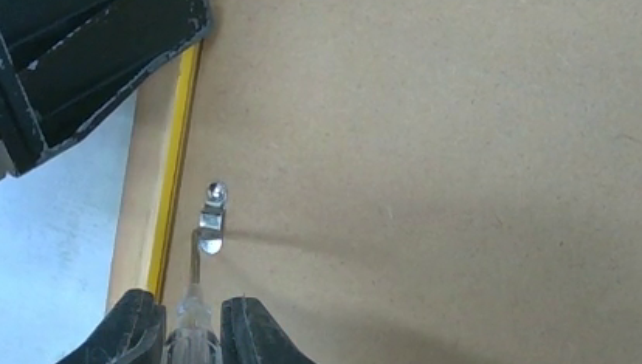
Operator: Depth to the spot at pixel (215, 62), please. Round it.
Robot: It's 23 centimetres away.
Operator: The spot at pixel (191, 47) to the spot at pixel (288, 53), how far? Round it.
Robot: It comes to 3 centimetres.
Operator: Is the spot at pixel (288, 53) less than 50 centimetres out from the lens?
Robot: yes
